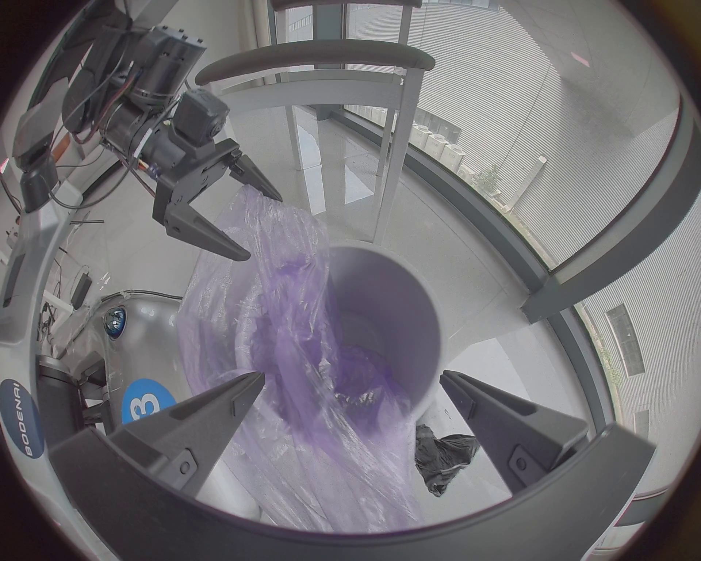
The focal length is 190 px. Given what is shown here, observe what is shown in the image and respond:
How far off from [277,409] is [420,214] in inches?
24.71

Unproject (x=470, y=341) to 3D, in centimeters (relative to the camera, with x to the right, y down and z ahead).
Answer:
(29.2, 14.8, 40.1)

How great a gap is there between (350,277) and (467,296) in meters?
0.363

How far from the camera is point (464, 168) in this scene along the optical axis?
568 millimetres

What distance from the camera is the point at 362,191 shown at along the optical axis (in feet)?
2.060

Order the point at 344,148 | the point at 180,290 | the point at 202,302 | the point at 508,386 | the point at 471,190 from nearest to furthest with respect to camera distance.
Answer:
1. the point at 202,302
2. the point at 508,386
3. the point at 180,290
4. the point at 471,190
5. the point at 344,148

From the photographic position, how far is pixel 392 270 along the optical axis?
0.232 m

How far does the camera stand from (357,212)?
58.3 cm

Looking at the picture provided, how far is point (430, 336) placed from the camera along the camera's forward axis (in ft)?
0.644

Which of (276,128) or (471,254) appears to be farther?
(276,128)

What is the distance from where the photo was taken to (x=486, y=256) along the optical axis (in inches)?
20.27

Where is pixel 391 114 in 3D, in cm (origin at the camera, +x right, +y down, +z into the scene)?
(12.8, -52.2, 46.6)

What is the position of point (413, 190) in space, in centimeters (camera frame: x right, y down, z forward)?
(23.4, -33.5, 64.3)

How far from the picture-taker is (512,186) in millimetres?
444

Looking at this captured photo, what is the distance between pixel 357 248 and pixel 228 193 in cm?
68.5

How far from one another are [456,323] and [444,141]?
662 millimetres

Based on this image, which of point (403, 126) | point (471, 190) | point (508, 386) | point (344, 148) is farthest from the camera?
point (344, 148)

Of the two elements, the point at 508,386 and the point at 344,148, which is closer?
the point at 508,386

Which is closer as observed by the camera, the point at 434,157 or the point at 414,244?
the point at 414,244

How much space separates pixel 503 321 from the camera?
0.419 metres

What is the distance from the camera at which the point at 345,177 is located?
0.663 meters

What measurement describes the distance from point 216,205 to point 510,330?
3.416 ft

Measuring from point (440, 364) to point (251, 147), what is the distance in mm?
1178
